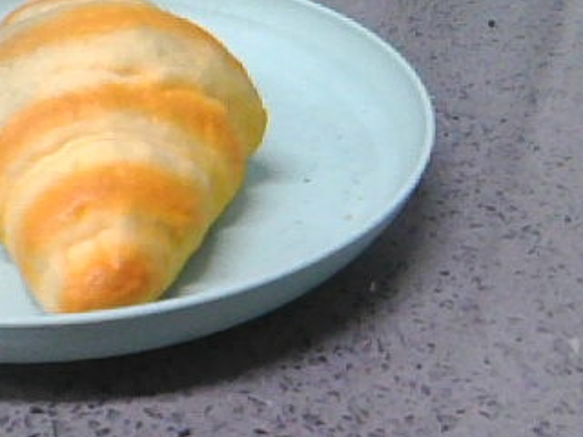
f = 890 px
Would you say pixel [316, 113] sits under 60 centimeters away from the camera? Answer yes or no. -> yes
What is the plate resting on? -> The plate is on a speckled grey surface.
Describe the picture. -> A golden-brown, croissant-shaped bread roll sits on a pale blue plate on a speckled grey surface.
What is the distance between the camera and the bread at [95, 142]? Round it. -> about 22 centimeters
